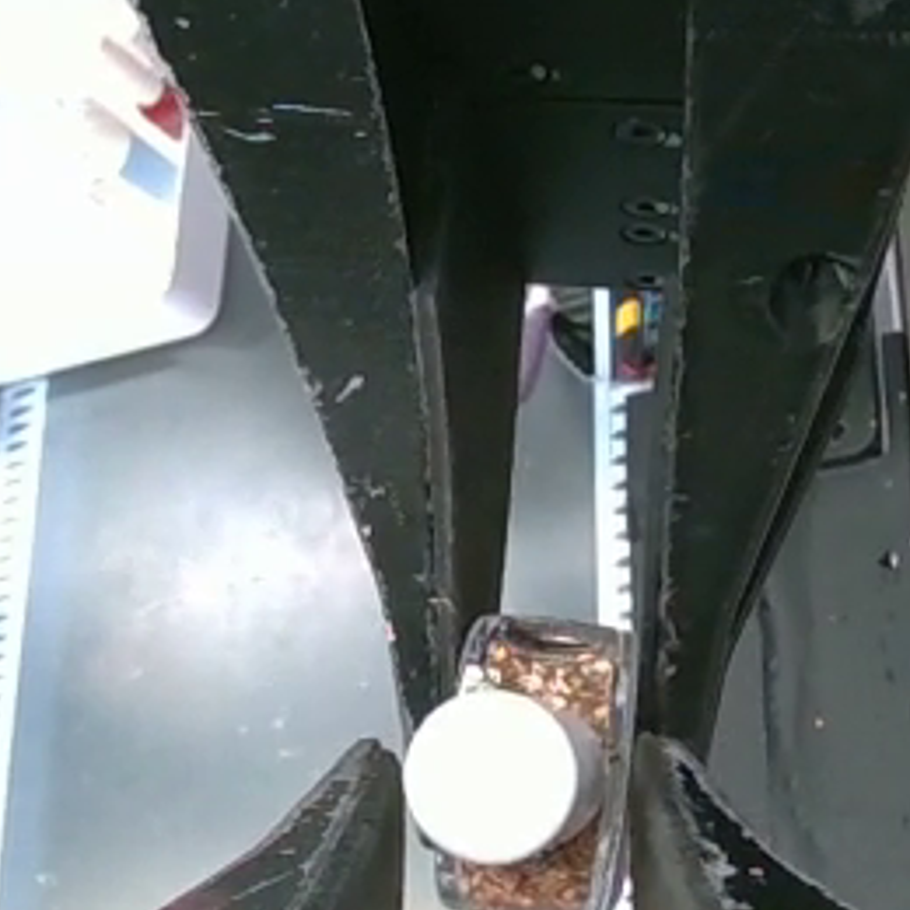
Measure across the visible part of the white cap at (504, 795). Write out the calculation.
Physical size ≈ 1.5 cm
Edge pixels: (504, 691), (504, 862)
Size in pixels = 862 - 691 = 171 px
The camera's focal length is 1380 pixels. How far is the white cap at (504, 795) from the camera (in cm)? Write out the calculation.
Distance = focal length * physical size / size in pixels = 1380 * 1.5 / 171 = 12.1 cm
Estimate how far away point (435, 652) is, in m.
0.16
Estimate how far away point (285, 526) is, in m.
0.64
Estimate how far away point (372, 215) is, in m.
0.13
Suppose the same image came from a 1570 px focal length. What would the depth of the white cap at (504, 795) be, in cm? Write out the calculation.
Distance = focal length * physical size / size in pixels = 1570 * 1.5 / 171 = 13.8 cm
